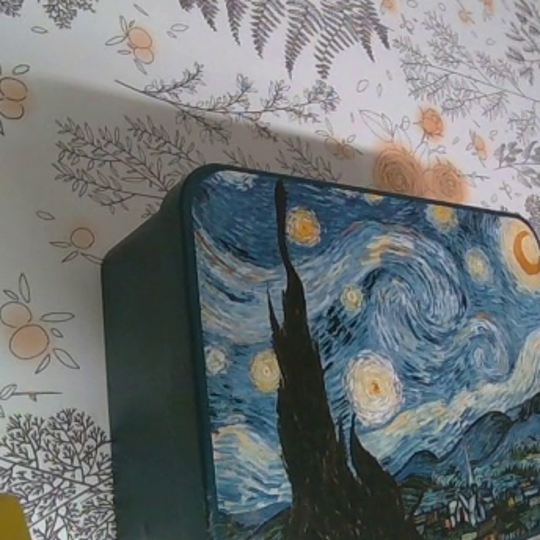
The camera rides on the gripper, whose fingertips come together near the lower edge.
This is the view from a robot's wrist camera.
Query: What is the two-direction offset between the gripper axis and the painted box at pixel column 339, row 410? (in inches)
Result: right: 0.2; down: 1.5
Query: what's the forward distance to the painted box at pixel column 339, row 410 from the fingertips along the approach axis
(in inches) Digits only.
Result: 3.1
